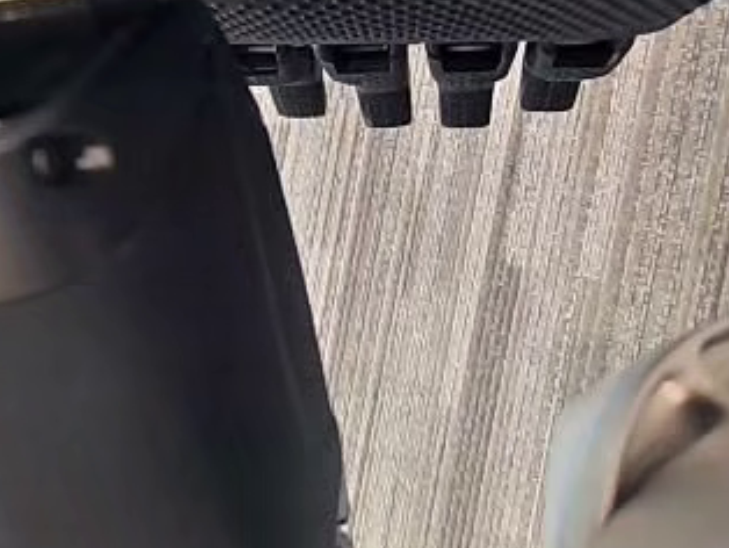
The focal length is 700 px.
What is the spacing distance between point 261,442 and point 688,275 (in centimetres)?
53.1

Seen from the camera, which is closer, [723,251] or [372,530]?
[723,251]

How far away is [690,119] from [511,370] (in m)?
0.249

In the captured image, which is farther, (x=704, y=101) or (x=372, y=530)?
(x=372, y=530)

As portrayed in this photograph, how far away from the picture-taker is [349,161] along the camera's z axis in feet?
2.176

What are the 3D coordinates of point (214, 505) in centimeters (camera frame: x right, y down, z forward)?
(-1.4, 2.1, 6.7)

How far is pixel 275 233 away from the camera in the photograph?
0.238 ft

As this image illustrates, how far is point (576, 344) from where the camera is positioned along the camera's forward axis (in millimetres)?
574

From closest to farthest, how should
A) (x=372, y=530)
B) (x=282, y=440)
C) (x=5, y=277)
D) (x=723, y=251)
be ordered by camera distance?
(x=5, y=277) → (x=282, y=440) → (x=723, y=251) → (x=372, y=530)

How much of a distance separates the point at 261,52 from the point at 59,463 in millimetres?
56

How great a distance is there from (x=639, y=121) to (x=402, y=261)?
0.236 metres

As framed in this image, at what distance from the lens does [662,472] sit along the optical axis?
10.4 cm

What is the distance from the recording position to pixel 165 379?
0.060 meters

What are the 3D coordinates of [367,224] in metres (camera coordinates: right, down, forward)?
(0.005, -0.048, 0.658)

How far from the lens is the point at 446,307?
625mm

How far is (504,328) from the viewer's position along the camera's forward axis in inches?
23.71

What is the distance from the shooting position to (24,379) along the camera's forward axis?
0.056 metres

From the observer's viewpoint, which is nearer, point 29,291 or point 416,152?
point 29,291

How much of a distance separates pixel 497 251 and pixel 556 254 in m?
0.050

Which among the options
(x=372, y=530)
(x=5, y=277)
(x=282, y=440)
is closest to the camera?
(x=5, y=277)

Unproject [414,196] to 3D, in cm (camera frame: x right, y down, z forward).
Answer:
(4.7, -7.2, 63.6)

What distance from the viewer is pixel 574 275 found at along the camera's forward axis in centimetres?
57.3

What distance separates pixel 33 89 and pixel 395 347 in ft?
1.973
